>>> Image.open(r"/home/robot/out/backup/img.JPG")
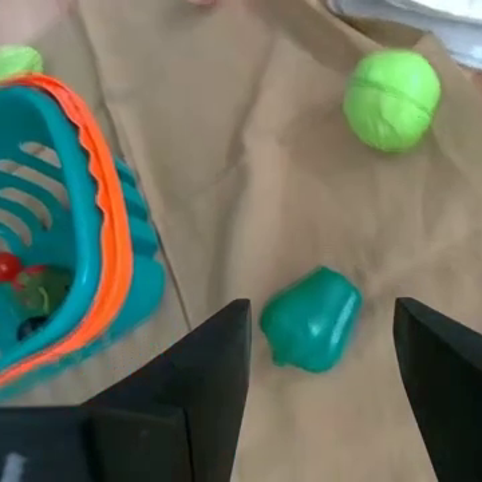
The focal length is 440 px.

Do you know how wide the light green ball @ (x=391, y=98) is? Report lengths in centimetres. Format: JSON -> {"estimate_cm": 4.9}
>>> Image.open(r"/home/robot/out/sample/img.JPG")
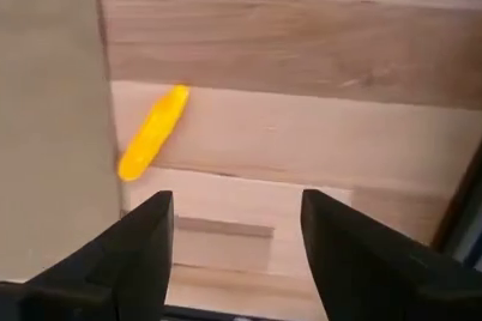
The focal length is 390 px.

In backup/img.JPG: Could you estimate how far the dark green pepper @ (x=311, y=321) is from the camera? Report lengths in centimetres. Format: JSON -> {"estimate_cm": 21.6}
